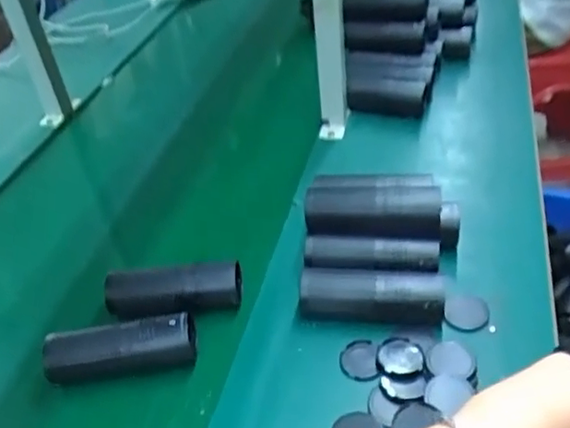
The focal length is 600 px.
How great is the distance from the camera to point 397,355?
0.646 meters

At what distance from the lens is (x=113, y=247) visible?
1.652 metres

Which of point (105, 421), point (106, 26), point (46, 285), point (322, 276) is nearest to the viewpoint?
point (105, 421)

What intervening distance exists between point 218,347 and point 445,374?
0.845 ft

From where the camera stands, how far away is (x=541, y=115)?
7.167 feet

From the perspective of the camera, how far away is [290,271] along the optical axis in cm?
75.0

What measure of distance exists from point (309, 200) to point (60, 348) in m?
0.336

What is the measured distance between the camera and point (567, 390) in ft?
1.152

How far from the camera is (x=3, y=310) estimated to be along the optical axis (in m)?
1.732

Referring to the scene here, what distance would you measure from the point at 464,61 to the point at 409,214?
0.687m

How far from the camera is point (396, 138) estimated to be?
1.047 metres

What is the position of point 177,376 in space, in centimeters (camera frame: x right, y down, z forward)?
(-11.9, 18.0, 65.8)

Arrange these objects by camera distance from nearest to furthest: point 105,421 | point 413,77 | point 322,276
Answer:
point 105,421 < point 322,276 < point 413,77

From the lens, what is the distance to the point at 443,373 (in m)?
0.617

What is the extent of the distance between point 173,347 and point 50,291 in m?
1.208

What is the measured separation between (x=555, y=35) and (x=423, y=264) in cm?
146.6

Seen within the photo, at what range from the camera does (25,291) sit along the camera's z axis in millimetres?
1709

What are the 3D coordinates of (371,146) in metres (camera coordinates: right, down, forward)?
(0.149, -0.117, 1.028)

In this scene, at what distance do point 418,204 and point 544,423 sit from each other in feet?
1.270

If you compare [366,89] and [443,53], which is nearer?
[366,89]

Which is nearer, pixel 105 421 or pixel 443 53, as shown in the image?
pixel 105 421

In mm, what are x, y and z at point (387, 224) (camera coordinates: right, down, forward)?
(124, 13, 719)

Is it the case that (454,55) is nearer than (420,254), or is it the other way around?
(420,254)
